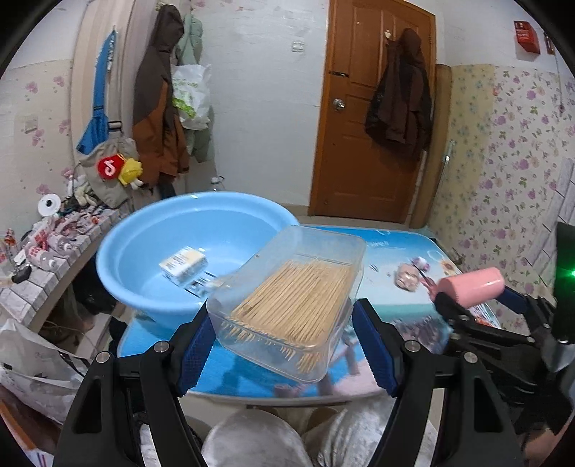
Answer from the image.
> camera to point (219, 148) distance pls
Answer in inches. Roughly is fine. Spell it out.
fifty-five inches
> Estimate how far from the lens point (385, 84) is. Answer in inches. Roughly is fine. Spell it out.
forty inches
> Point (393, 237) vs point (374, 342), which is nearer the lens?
point (374, 342)
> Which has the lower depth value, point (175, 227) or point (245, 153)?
point (175, 227)
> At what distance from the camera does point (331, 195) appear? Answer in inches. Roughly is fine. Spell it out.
sixty-four inches
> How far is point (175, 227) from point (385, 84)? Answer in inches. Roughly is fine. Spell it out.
fifty-seven inches
